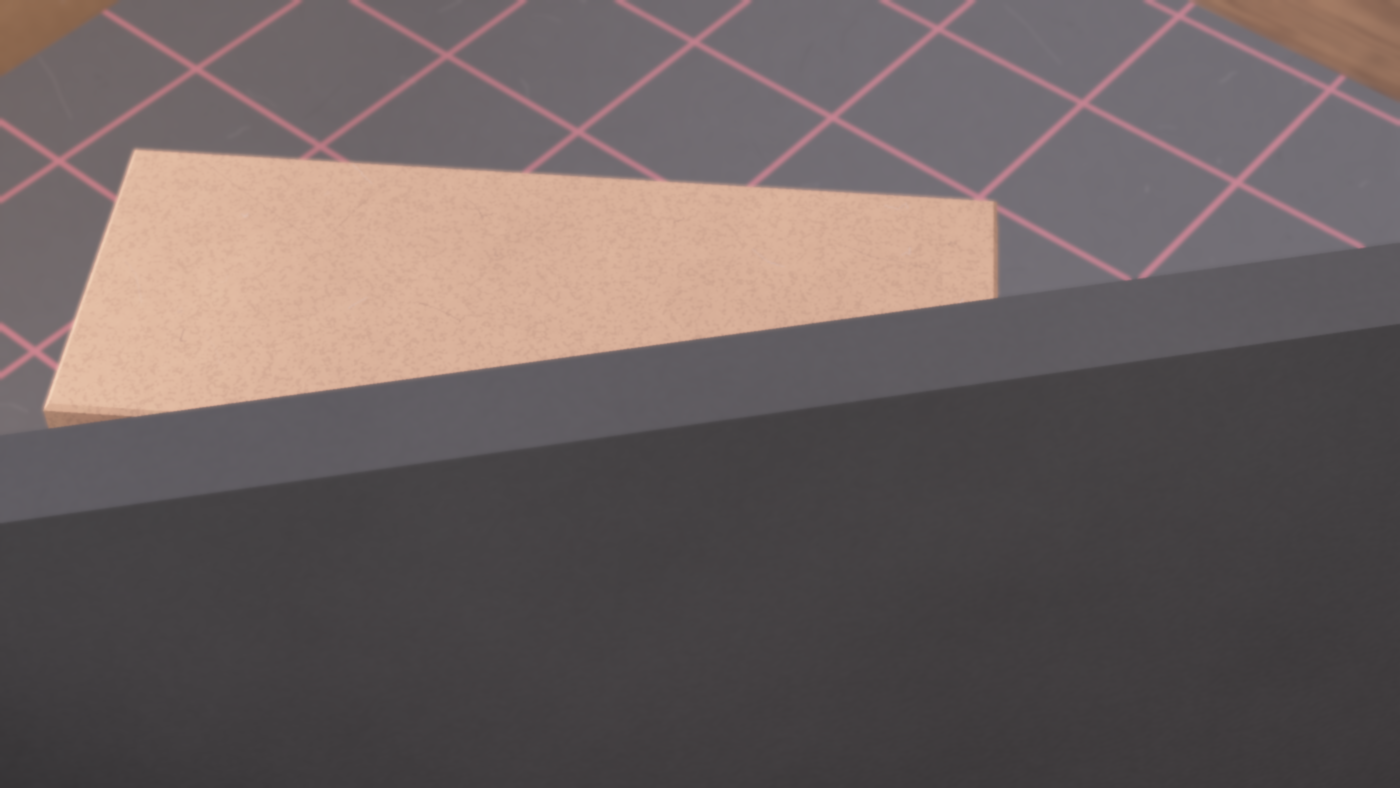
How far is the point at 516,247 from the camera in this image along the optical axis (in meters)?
0.386

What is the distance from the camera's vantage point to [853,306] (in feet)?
1.239

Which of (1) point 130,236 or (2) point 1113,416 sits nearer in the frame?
(2) point 1113,416

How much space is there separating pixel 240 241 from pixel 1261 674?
0.677 feet

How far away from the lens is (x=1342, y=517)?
8.51 inches

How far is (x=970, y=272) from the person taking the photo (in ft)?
1.256

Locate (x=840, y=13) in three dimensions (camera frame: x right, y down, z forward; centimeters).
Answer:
(3.3, -9.0, 56.7)

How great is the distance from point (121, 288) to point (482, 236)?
0.058 meters

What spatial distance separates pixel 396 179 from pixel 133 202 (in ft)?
0.141

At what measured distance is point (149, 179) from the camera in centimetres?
39.6

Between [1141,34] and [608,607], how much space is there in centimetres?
38.8

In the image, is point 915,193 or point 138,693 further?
point 915,193

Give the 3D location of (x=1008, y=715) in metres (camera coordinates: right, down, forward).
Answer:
(0.030, 0.031, 0.230)

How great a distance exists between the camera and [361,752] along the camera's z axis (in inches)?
8.42

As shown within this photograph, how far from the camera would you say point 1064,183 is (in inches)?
20.80

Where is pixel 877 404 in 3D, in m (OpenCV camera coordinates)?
(0.014, 0.001, 0.192)

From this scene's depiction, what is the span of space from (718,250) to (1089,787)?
6.30 inches

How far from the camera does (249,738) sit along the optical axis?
209 millimetres

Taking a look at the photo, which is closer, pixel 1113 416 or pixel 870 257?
pixel 1113 416

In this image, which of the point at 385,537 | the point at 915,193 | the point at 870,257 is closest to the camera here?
the point at 385,537

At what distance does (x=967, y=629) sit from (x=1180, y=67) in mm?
361

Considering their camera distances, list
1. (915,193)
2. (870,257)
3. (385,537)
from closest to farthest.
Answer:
1. (385,537)
2. (870,257)
3. (915,193)

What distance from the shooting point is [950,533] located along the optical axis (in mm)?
206
